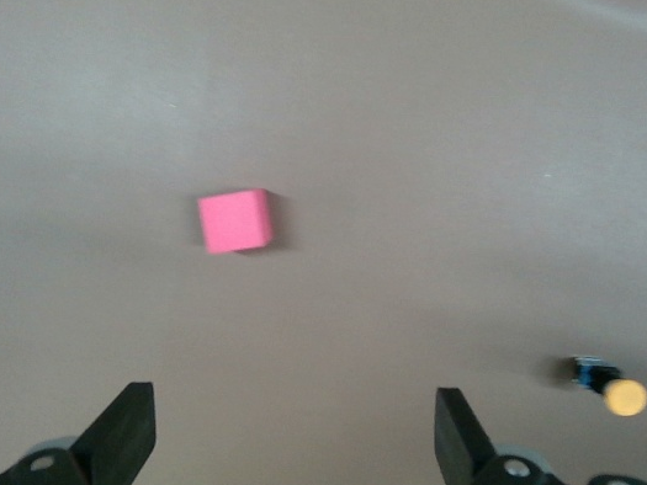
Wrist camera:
What's the 3D distance the point at (x=558, y=273) to the point at (x=100, y=475)? (Unit: inches)
21.2

Determine whether the point at (x=94, y=464) is located at a distance greater than 2.6 inches from the camera.
Yes.

Depth check: which is nearer the camera, the point at (x=100, y=475) or the point at (x=558, y=273)?
point at (x=100, y=475)

Between the point at (x=635, y=395) and the point at (x=17, y=161), which is further from where the shot was taken?
point at (x=17, y=161)

I'd like to know the distance between the point at (x=303, y=298) and the point at (x=635, y=395). (Unit: inches)
14.2

which is deeper the point at (x=31, y=462) or the point at (x=303, y=298)
point at (x=303, y=298)

